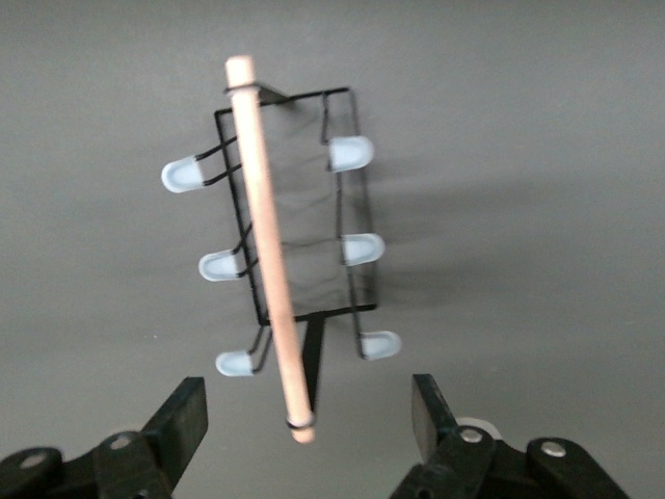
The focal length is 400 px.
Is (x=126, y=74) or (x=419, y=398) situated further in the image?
(x=126, y=74)

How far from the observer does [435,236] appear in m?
0.422

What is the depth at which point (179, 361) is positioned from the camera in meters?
0.471

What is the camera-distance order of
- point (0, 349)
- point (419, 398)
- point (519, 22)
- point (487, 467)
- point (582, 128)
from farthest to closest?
point (0, 349), point (582, 128), point (519, 22), point (419, 398), point (487, 467)

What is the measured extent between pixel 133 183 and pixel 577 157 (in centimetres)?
44.6

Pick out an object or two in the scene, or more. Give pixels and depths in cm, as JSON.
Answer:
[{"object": "holder", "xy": [312, 282], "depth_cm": 43.9}]

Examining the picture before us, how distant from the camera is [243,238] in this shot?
15.99 inches

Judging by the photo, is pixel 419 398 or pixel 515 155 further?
pixel 515 155

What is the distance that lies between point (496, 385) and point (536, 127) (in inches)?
11.53

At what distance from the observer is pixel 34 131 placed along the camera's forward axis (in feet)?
1.289

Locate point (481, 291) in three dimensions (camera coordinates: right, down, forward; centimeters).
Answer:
(16.0, 4.1, 44.0)

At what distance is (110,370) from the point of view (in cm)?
47.5

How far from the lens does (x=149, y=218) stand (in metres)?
0.419

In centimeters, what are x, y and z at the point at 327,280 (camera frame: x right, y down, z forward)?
(-0.9, 2.8, 43.8)

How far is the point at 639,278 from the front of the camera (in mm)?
434

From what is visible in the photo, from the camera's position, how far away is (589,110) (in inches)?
15.07

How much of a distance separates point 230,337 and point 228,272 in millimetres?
214

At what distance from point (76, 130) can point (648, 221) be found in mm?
588
